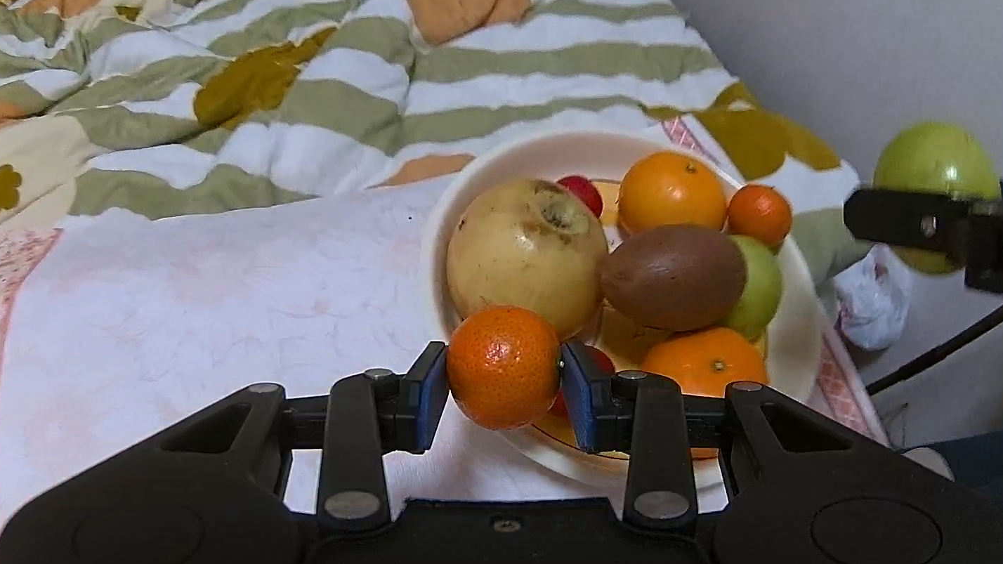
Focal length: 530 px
1. To reach the tangerine, which is stationary, would the pink-edged cloth near column 192, row 279 move closer to the camera or farther from the camera?
closer
2. Left or right: which way does the kiwi travel to reach the pink-edged cloth near column 192, row 279 in this shot?
left
3. Please say whether the tangerine appears left or right of the kiwi in the photo.
left
4. The direction from the kiwi to the tangerine in the image: down or up?
down
5. Is the tangerine more than 2in in width? True or false?
false
